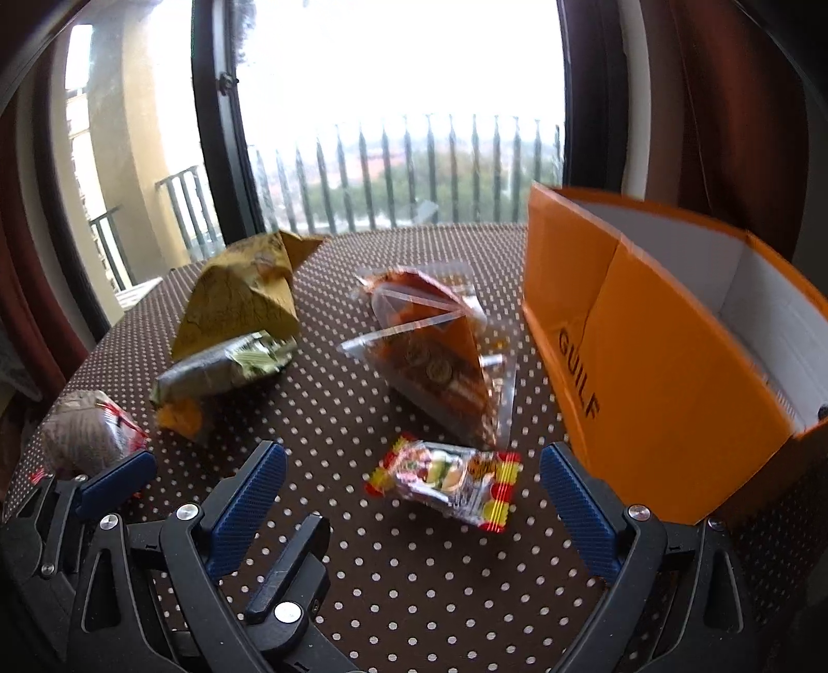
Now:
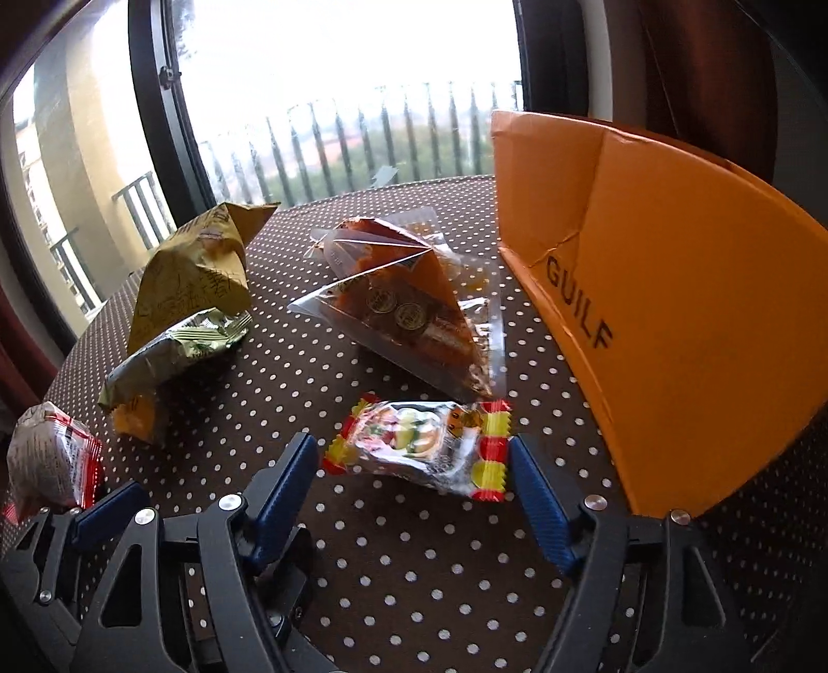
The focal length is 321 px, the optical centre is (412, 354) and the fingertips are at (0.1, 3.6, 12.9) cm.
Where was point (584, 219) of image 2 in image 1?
[592, 308]
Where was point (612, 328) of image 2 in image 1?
[600, 403]
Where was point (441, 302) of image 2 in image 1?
[465, 361]
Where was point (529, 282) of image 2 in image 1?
[543, 345]
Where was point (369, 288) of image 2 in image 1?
[408, 343]
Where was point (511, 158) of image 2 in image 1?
[541, 236]
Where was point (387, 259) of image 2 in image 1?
[425, 314]
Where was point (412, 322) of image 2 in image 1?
[439, 375]
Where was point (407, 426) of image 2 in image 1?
[437, 465]
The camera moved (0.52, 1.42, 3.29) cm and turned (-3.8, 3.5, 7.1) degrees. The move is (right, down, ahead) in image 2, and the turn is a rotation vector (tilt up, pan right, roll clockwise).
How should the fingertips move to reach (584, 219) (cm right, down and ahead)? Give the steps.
Match in image 1: (592, 308)
Lens distortion: too large to triangulate
Depth by eye ≈ 11.2 cm
Right of the camera ≈ 7.2 cm
Down from the camera ≈ -5.7 cm
Offset = (right, down, depth) - fingertips = (7.2, -5.7, 11.2) - (0.1, 3.6, 12.9) = (7.1, -9.3, -1.7) cm
Between the fingers? no
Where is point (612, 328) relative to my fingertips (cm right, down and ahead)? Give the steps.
Match in image 1: (600, 403)
Lens distortion: significant, but it mostly cancels in the depth
Without the rotation = (600, 403) rotated by (3.8, -3.5, -7.1) degrees = (577, 359)
Disparity in x = 577 - 612 = -35 px
Pixels from centre = 577 - 412 = 165 px
Depth = (focal length × move right - pixels from centre × move ahead) / disparity = (321 × 0.52 - 165 × 3.29) / (-35) = (166.92 - 542.85) / (-35) = -375.93 / (-35) = 10.7 cm
Right of the camera ≈ 7.8 cm
Down from the camera ≈ -1.0 cm
Offset = (right, down, depth) - fingertips = (7.8, -1.0, 10.7) - (0.1, 3.6, 12.9) = (7.7, -4.6, -2.2) cm
Between the fingers? no
